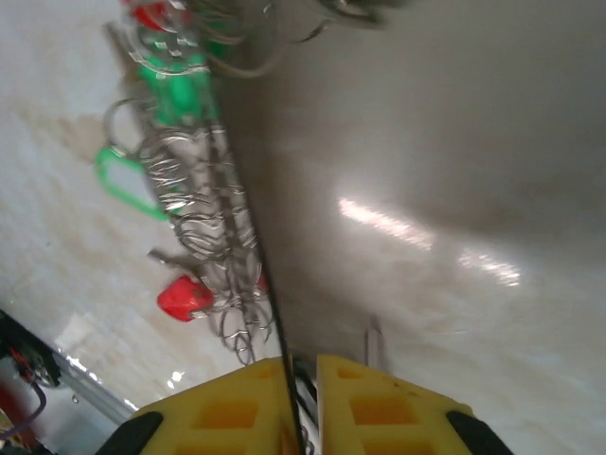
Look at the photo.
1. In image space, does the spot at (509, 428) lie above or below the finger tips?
below
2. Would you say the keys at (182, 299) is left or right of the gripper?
left
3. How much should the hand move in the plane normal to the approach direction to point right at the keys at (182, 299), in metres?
0.062 meters to the left, 0.042 meters down
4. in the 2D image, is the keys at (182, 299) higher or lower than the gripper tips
higher
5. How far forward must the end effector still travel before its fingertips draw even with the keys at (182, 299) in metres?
roughly 0.089 meters
